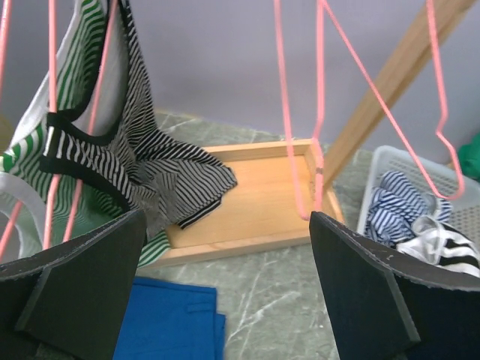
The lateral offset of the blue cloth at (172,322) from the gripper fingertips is 4.3 in left.
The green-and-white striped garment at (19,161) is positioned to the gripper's left.
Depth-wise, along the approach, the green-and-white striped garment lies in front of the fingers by 2.2 in.
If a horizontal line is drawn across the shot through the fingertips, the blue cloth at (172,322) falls below it.
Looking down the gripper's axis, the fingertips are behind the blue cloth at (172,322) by 2.0 in.
